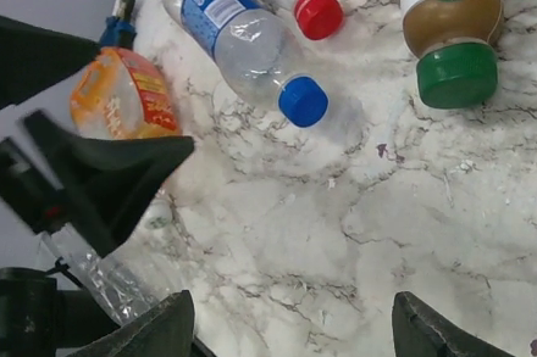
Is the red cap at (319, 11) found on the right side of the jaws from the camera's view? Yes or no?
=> yes
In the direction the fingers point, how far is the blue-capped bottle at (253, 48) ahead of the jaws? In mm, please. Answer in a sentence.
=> The remaining forward travel before the fingers are even with the blue-capped bottle at (253, 48) is 242 millimetres.
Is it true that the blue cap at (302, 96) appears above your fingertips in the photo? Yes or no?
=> Yes.
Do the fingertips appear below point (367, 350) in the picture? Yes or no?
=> No.
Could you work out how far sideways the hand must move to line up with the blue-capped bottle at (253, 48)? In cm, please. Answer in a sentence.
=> Measured left/right from the fingertips, the blue-capped bottle at (253, 48) sits 3.3 centimetres to the left.
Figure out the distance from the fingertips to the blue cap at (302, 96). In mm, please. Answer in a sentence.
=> The straight-line distance between the gripper tips and the blue cap at (302, 96) is 197 millimetres.
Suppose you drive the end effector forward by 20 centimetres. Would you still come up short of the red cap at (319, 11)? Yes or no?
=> yes
